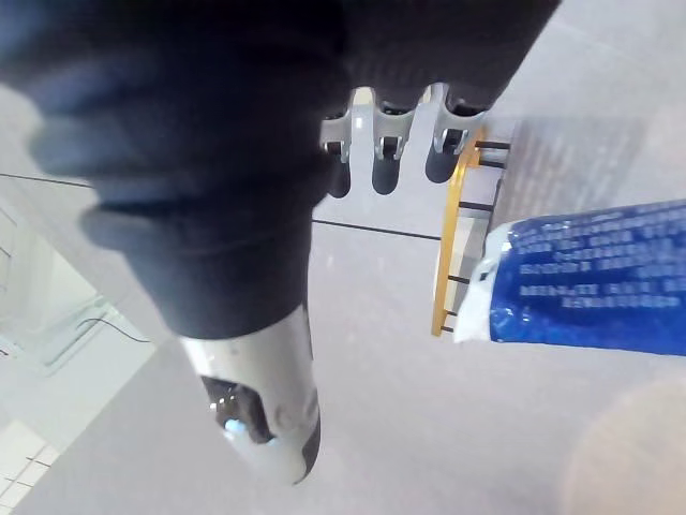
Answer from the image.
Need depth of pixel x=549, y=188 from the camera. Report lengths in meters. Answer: 0.38 metres.
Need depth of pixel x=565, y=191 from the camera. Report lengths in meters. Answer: 0.37 metres.
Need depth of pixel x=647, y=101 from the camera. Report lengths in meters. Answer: 0.29 metres.
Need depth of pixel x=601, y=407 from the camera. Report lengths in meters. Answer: 0.59 metres.
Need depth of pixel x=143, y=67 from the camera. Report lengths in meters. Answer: 0.04 metres.
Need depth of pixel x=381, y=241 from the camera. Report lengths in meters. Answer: 0.55 metres.
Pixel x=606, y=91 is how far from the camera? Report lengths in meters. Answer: 0.30 metres.
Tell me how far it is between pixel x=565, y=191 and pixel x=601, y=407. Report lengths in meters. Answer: 0.47 metres.
